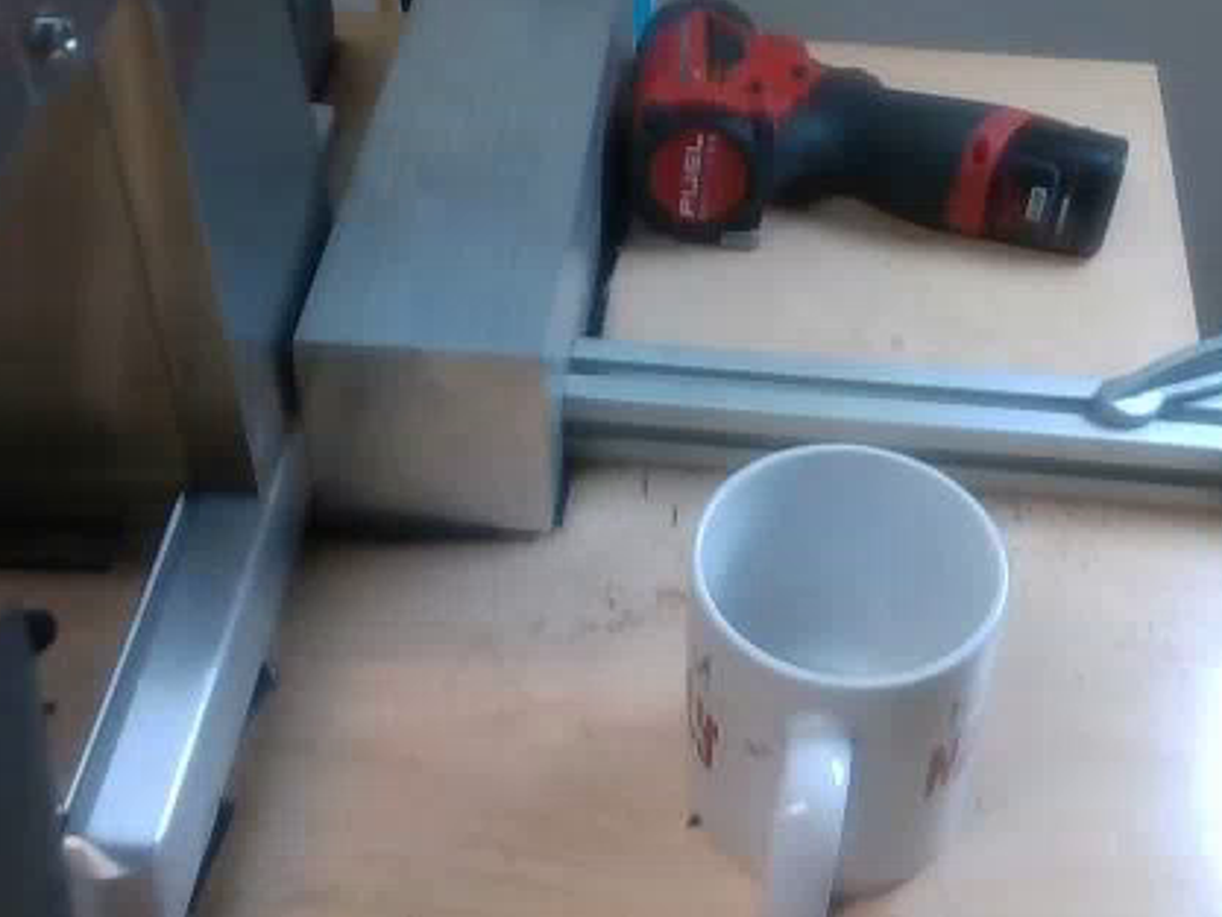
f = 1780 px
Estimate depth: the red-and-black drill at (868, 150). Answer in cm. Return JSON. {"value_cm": 67.9}
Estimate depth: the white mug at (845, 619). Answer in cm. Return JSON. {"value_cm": 51.5}
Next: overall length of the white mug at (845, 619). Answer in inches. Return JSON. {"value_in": 4.8}
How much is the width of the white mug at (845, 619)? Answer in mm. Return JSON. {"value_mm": 74}
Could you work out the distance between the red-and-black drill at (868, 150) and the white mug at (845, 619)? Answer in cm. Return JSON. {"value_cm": 22.7}
